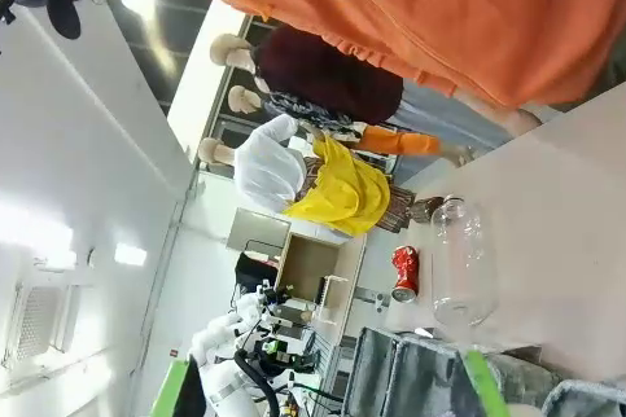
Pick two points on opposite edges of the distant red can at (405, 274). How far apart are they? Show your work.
Real span ≈ 12.2 cm
Endpoints: (405, 246), (405, 301)
Apparent span = 301 - 246 = 55 px
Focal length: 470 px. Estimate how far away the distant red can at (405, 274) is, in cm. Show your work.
Distance = focal length × real span / apparent span = 470 × 12.2 / 55 = 104.3 cm
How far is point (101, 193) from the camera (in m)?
3.326
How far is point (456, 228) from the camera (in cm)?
84.4
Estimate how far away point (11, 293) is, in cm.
228.1
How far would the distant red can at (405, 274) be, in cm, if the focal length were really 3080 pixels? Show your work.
Distance = focal length × real span / apparent span = 3080 × 12.2 / 55 = 683.2 cm
